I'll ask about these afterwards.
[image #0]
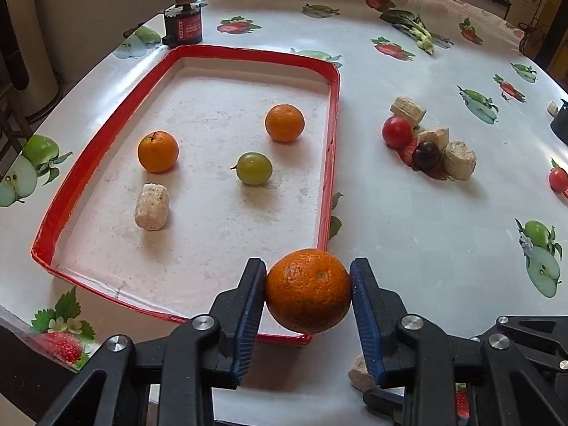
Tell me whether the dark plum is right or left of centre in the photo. right
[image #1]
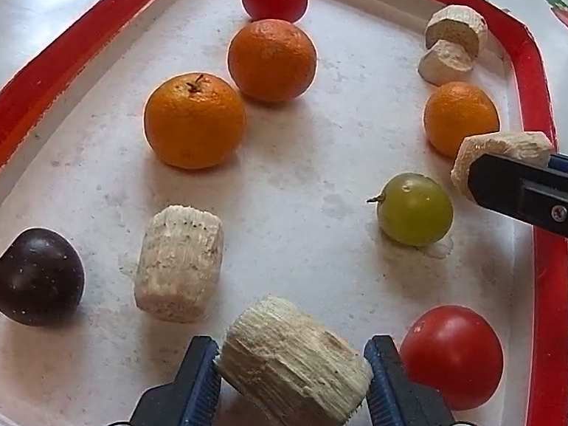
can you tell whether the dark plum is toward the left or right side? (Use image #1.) left
